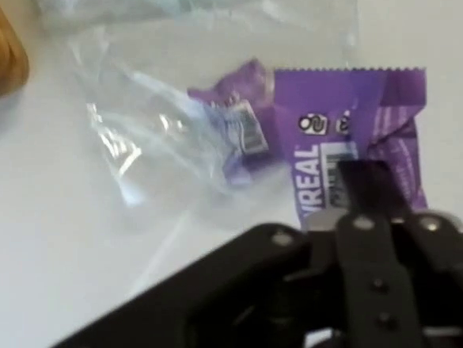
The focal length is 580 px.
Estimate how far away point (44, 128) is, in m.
0.38
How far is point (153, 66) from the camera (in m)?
0.34
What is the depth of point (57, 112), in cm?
37.6
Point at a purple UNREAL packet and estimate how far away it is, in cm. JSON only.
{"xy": [347, 110], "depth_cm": 16.8}
